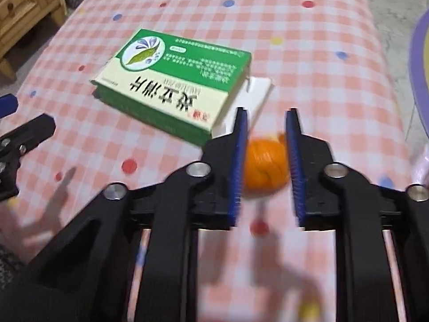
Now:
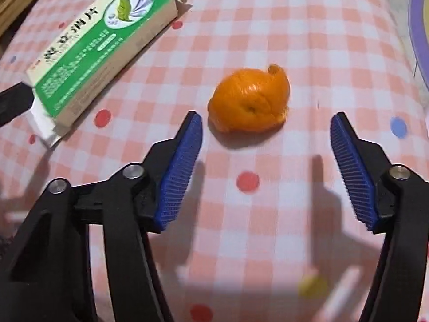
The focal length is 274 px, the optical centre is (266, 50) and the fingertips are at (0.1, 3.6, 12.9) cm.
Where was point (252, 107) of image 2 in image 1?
[265, 171]
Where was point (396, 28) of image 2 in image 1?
[392, 88]
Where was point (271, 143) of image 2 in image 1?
[279, 198]
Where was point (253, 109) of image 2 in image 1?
[265, 172]
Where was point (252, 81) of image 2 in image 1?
[265, 148]
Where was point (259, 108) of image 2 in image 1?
[271, 172]
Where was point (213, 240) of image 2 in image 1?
[231, 274]
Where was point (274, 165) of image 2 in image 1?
[282, 217]
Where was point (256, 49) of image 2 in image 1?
[267, 115]
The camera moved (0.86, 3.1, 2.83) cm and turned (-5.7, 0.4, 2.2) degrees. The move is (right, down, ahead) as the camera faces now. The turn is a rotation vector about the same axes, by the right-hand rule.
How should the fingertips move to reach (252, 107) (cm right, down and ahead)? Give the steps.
Match in image 1: (265, 171)
Lens distortion: too large to triangulate
Estimated depth ≈ 13.7 cm
Right of the camera = (x - centre x) * depth / focal length = (252 - 266) * 13.7 / 274 = -0.7 cm
Down from the camera = (y - centre y) * depth / focal length = (107 - 50) * 13.7 / 274 = 2.9 cm
Offset = (right, down, depth) - fingertips = (-0.7, 2.9, 13.7) - (0.1, 3.6, 12.9) = (-0.8, -0.7, 0.8) cm
Between the fingers? maybe
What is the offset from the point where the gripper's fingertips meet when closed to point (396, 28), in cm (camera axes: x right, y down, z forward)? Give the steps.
Match in image 1: (392, 88)
Lens distortion: too large to triangulate
Estimated depth ≈ 22.8 cm
Right of the camera ≈ 11.8 cm
Down from the camera ≈ -2.0 cm
Offset = (right, down, depth) - fingertips = (11.8, -2.0, 22.8) - (0.1, 3.6, 12.9) = (11.7, -5.6, 9.9) cm
Between the fingers? no
